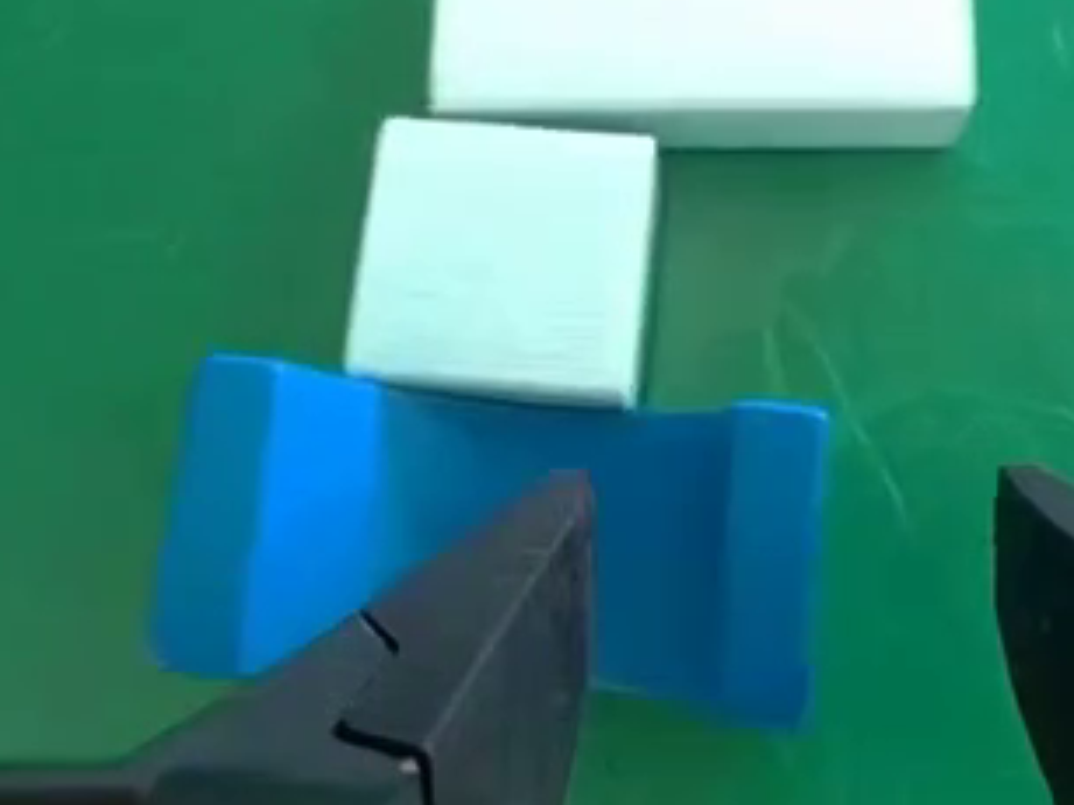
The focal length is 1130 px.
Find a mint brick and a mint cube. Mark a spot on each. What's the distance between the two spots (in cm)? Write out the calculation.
Mint brick: pixel (701, 1), depth ≈ 12.9 cm
Mint cube: pixel (502, 264), depth ≈ 12.4 cm
Gap across the image ≈ 3.7 cm
Depth gap = 12.9 - 12.4 = 0.5 cm
Total distance = √(gap across the image² + depth gap²) = √(3.7² + 0.5²) = 3.7 cm
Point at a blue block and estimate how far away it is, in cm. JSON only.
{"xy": [386, 477], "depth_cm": 12.0}
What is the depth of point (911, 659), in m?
0.130
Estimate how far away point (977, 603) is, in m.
0.131
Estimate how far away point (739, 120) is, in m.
0.131
